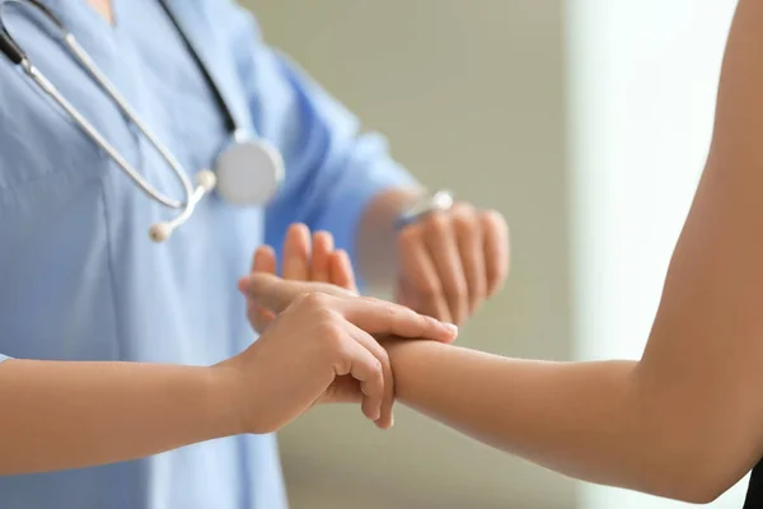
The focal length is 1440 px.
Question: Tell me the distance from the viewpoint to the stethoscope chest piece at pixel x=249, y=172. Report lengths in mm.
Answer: Roughly 891 mm.

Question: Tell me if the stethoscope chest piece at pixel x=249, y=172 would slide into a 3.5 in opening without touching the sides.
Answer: Yes.

